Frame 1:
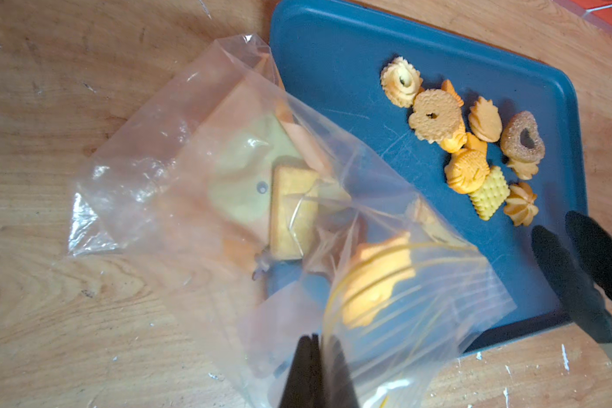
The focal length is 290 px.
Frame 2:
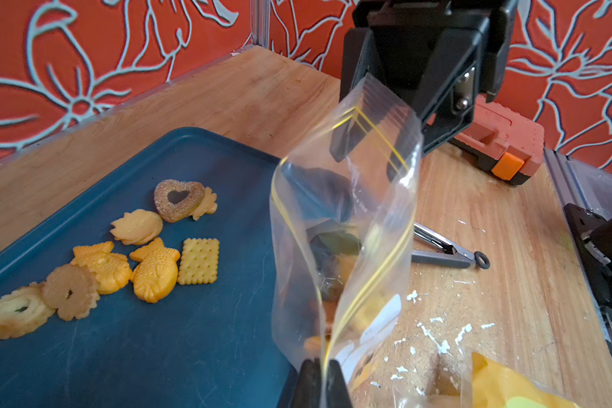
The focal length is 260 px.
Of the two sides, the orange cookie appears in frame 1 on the right.
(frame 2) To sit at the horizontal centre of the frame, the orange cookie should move right.
